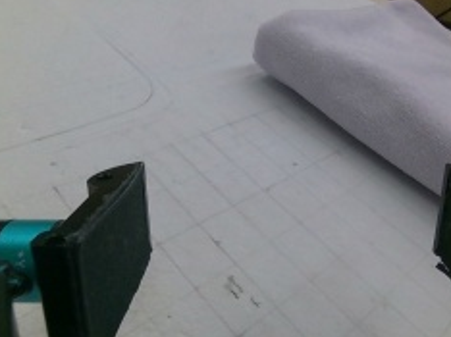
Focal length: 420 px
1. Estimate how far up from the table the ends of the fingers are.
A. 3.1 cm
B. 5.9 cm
B.
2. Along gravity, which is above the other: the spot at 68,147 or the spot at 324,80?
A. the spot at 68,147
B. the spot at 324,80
B.
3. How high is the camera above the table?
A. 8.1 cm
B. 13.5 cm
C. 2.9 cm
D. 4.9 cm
B.
